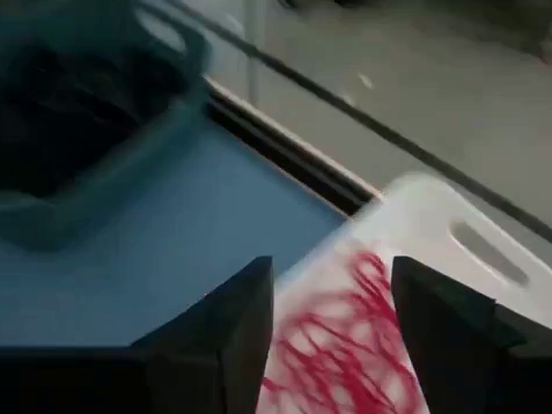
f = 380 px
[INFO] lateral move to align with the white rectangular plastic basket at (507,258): 116 mm to the right
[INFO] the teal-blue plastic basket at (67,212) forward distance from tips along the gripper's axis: 122 mm
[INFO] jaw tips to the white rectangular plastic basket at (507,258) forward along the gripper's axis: 110 mm
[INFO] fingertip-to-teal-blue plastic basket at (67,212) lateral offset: 157 mm to the left
